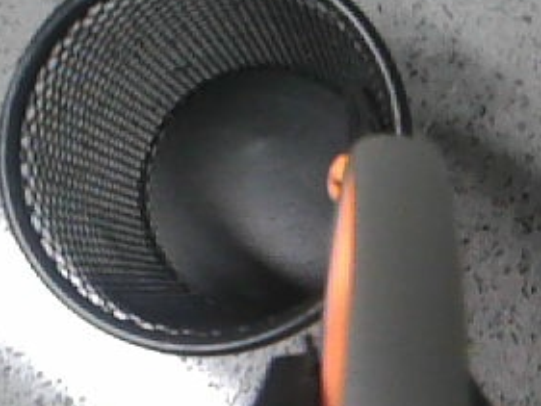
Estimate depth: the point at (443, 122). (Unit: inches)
approx. 11.6 in
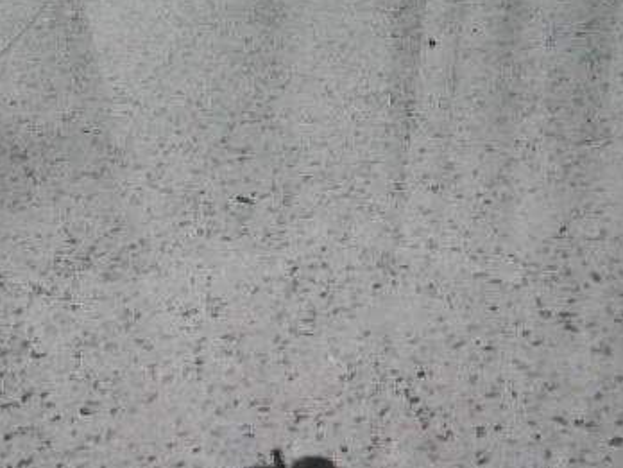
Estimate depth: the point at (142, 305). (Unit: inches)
approx. 8.7 in
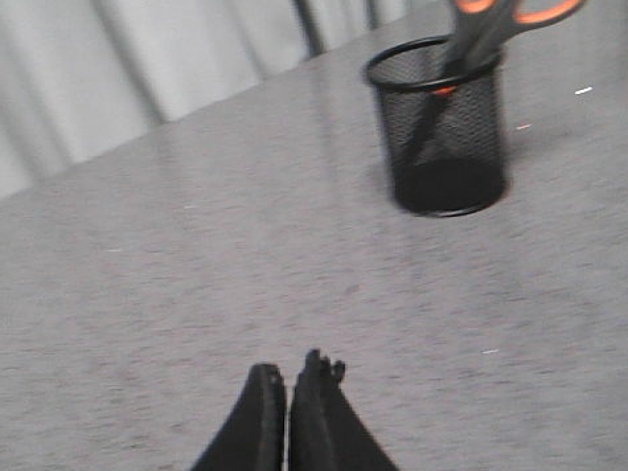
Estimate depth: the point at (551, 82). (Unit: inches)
approx. 23.2 in
